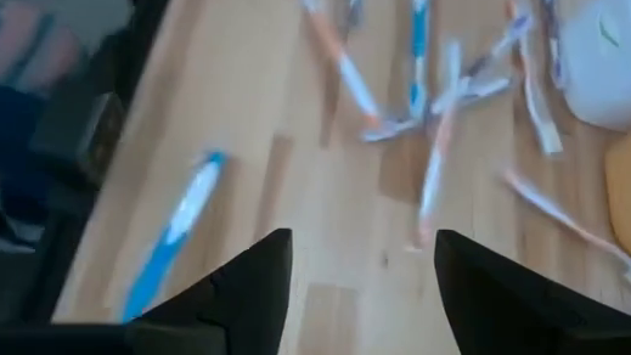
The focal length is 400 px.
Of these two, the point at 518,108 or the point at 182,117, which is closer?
the point at 182,117

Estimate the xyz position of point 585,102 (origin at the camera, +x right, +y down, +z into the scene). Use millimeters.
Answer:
(273, -75, 386)

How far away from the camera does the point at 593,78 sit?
1.226 feet

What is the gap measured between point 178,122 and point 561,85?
0.375 m

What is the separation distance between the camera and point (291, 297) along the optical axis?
26.1 centimetres

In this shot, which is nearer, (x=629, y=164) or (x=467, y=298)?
(x=467, y=298)

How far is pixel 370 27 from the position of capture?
0.351 metres

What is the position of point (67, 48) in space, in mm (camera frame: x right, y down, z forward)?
(-164, -86, 263)

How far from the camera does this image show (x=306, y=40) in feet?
1.067

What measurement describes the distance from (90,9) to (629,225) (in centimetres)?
47.8

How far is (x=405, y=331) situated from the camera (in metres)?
0.279

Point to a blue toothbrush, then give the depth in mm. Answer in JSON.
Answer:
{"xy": [175, 231], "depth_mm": 243}

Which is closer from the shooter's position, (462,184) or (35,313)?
(35,313)

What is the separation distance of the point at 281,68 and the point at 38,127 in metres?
0.170

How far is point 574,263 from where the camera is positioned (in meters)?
0.344

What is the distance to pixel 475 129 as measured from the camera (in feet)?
1.163

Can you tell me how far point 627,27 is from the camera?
0.345 m

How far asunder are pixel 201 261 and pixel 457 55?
0.271m
